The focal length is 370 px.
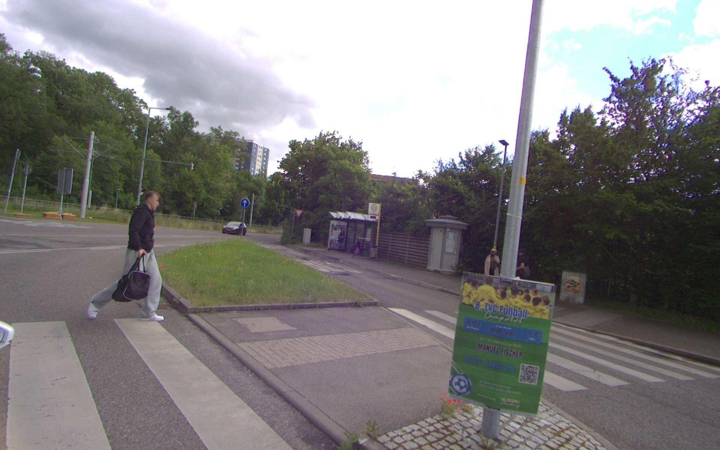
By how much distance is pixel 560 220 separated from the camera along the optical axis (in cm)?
1483

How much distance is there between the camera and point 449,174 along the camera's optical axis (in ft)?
67.3

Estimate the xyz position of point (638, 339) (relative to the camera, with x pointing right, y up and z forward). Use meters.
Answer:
(6.85, -2.49, 9.17)

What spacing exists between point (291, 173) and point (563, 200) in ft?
107

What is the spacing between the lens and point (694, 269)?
1297cm

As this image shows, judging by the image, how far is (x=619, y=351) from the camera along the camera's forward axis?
765cm

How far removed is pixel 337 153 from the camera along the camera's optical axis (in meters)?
32.9

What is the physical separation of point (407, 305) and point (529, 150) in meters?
6.96

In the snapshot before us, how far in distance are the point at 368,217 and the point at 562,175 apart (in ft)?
47.8

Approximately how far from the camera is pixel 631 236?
1200 centimetres

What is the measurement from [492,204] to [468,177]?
9.15 ft

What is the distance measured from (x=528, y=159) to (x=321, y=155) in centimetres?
3956

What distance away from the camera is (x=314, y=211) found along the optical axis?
35.4m

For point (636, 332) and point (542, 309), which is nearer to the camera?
point (542, 309)

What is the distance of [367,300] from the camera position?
8.48 metres

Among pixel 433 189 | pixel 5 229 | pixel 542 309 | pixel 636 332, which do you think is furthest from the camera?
pixel 433 189

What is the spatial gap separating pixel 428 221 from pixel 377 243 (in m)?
5.09

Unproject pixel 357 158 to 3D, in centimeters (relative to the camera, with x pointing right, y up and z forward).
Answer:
(-36, 697, 3478)

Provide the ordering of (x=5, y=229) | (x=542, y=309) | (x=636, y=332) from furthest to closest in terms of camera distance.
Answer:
(x=5, y=229), (x=636, y=332), (x=542, y=309)

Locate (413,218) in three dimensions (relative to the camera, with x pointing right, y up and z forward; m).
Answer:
(3.20, 0.99, 22.81)

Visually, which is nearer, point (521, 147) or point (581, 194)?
point (521, 147)

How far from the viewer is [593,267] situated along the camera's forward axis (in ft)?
58.3

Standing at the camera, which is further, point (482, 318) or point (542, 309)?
point (482, 318)
